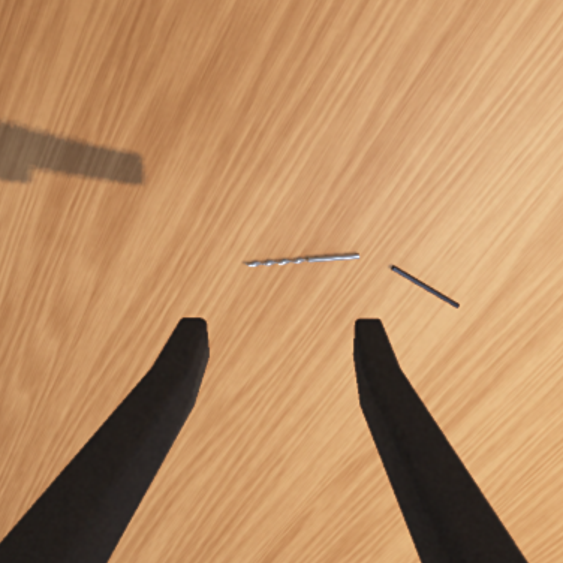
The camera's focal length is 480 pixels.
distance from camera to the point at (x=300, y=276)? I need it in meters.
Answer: 0.258 m
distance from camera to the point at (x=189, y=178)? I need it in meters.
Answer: 0.236 m
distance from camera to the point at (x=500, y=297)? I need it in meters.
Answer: 0.257 m
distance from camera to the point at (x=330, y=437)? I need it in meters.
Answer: 0.314 m
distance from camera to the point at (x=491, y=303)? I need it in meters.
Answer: 0.259 m
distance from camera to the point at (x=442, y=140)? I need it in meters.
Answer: 0.218 m
